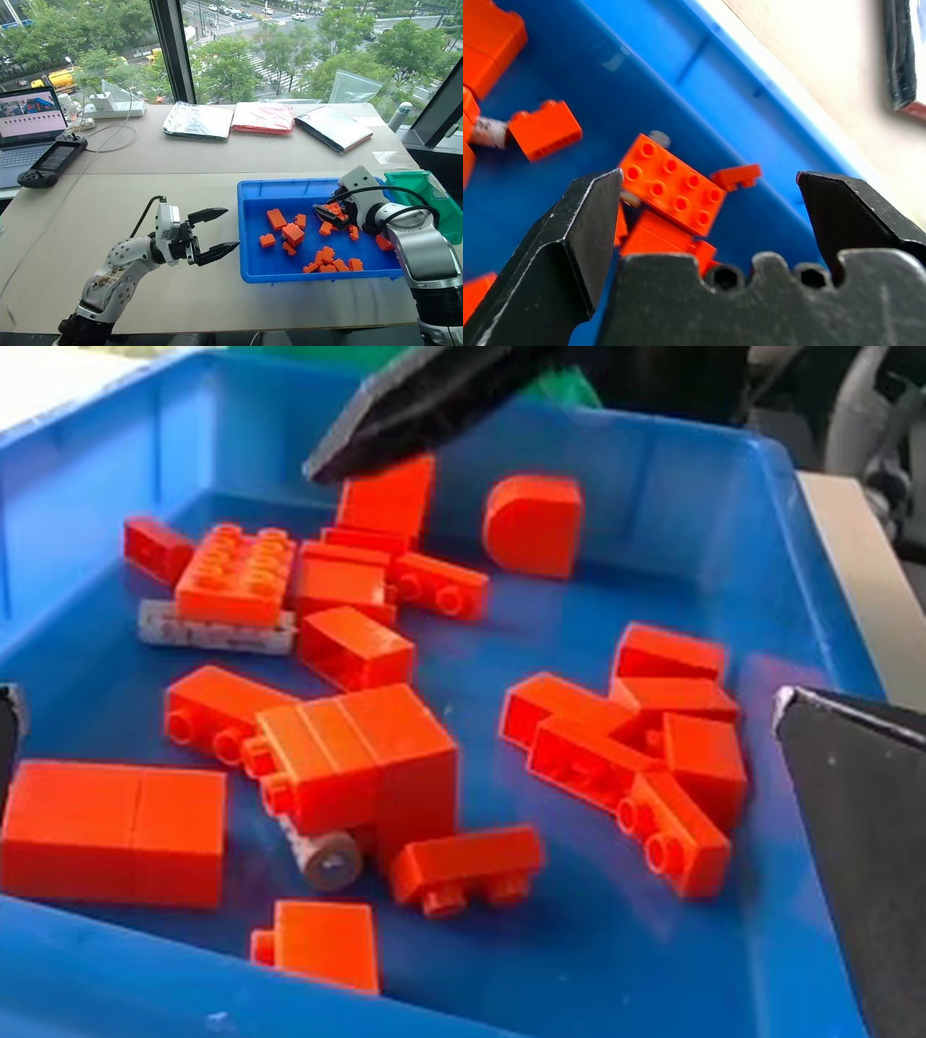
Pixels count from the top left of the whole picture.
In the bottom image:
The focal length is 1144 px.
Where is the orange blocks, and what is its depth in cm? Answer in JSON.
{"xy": [358, 762], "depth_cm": 24.0}
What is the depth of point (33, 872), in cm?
22.7
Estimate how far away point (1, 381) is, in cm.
63.3
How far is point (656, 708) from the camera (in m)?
0.306
